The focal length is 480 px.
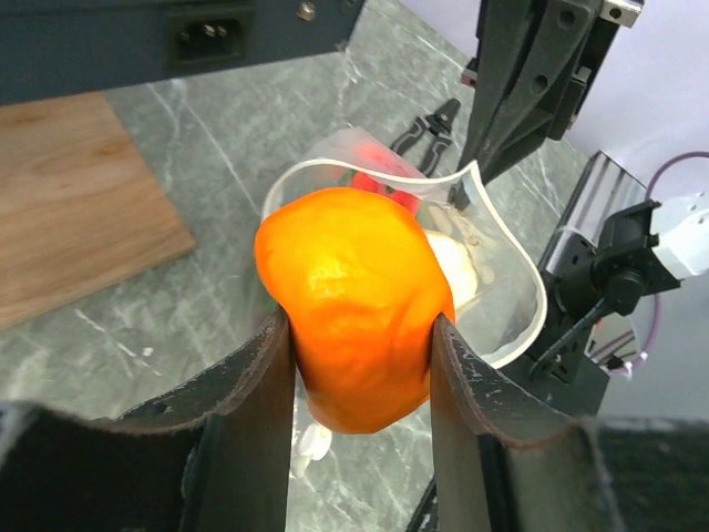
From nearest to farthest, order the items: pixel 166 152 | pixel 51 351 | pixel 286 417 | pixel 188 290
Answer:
pixel 286 417 → pixel 51 351 → pixel 188 290 → pixel 166 152

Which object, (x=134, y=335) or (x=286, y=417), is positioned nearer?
(x=286, y=417)

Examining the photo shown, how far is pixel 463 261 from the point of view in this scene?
0.32 m

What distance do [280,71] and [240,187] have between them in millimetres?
172

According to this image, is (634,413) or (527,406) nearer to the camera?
(527,406)

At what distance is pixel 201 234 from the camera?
17.52 inches

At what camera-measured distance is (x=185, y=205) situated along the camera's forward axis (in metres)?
0.45

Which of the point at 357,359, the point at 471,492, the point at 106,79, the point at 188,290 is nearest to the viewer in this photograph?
the point at 471,492

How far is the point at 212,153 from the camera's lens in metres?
0.49

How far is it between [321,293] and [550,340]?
443 mm

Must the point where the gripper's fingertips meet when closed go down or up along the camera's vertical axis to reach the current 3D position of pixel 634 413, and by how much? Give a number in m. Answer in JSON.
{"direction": "down", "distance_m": 0.149}

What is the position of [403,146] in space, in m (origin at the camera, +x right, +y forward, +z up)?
(0.060, 0.570, 0.142)

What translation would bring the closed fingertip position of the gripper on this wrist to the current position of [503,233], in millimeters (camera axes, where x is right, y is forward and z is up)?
(79, 116, 37)

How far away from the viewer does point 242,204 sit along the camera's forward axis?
0.47 m

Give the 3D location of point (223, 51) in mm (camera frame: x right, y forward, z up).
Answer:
(-48, 179, 79)

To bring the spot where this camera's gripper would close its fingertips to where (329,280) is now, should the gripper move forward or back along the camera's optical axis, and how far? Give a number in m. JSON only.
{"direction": "back", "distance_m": 0.020}

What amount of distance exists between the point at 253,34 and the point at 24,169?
1.056ft

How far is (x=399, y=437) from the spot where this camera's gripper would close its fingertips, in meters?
0.31

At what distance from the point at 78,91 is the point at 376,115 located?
1.484 feet

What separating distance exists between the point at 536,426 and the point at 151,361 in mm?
373

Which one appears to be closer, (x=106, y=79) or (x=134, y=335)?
(x=106, y=79)

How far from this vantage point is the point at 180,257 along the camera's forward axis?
16.91 inches

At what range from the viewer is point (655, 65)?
1.948 feet

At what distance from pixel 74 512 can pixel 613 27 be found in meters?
0.29

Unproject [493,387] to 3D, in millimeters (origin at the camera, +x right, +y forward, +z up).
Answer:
(26, 87, -23)

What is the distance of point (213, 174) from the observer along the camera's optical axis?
475 mm

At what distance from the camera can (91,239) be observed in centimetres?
39.9
